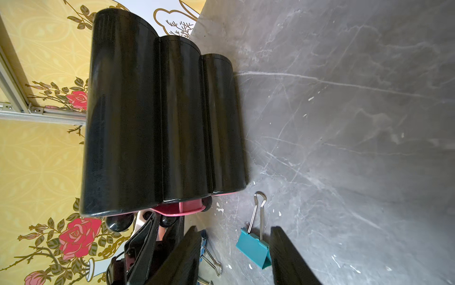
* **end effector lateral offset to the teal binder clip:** right by 2.6 centimeters
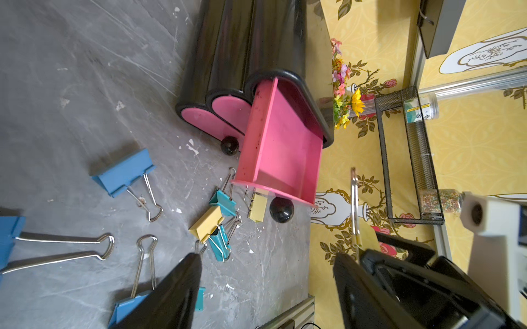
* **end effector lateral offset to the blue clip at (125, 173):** left by 14.4 centimeters
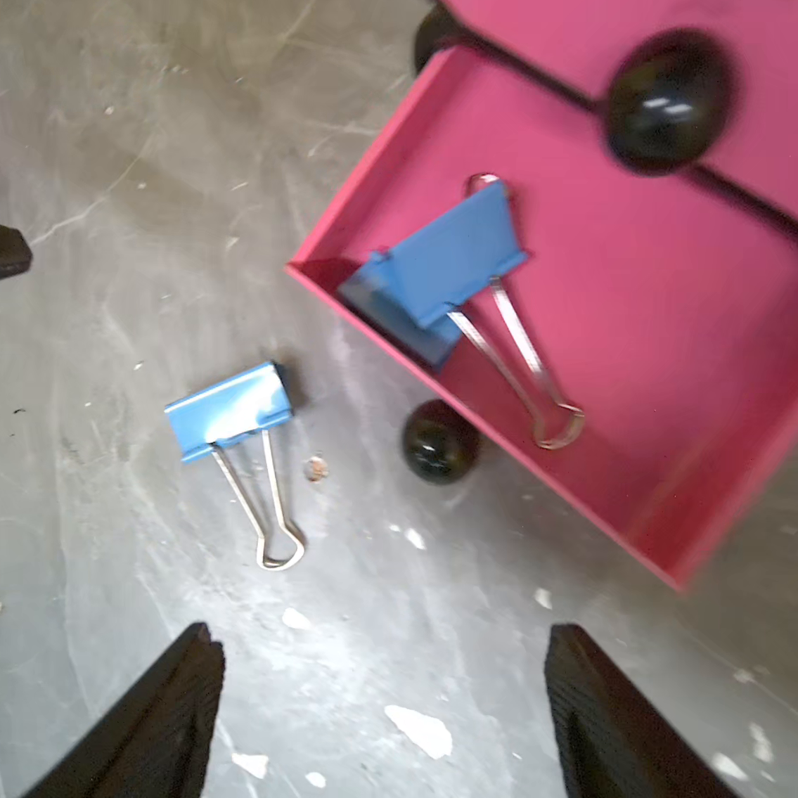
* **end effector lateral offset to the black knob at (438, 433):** right by 2.2 centimeters
